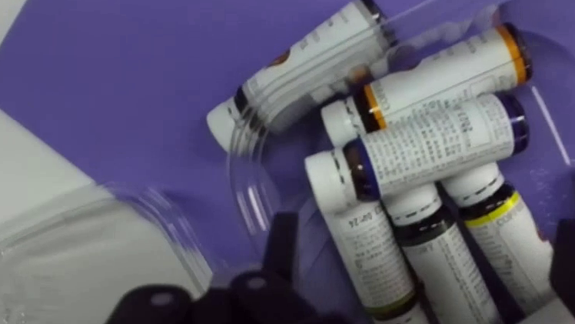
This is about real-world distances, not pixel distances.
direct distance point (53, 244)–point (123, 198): 4 cm
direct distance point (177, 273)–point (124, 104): 8 cm
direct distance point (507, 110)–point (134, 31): 15 cm
